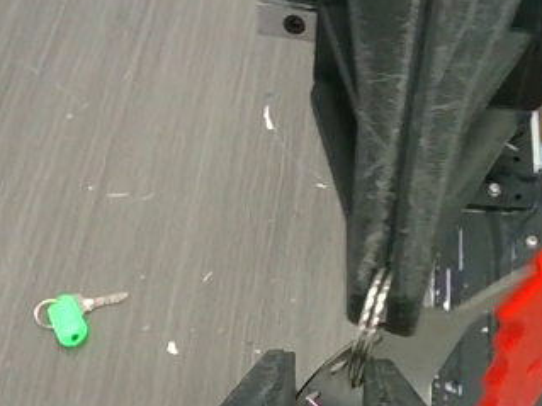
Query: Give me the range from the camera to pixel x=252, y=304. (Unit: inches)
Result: about 22.0 inches
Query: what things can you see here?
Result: a key with a green tag, dark gripper fingers holding a metal ring, a grey streaky surface, something bright red
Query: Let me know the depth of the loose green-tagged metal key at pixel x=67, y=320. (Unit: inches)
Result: about 21.8 inches
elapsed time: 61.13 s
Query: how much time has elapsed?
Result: 61.13 s
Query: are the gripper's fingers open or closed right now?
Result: they look closed around a metal ring.
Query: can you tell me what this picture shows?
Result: a close-up view of a dark gripper pinching a metal ring over a grey streaked surface, with a small tagged key lying off to the left and a bright red object at the right edge.
